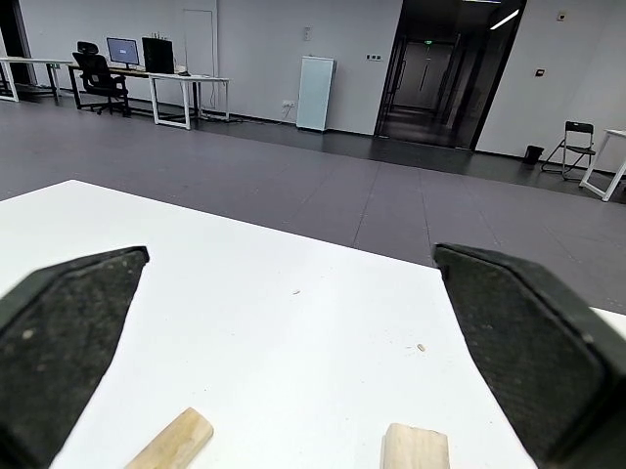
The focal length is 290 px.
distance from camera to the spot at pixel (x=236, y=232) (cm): 44.5
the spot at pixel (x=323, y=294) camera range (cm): 34.0
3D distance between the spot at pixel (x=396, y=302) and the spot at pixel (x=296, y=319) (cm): 12.0
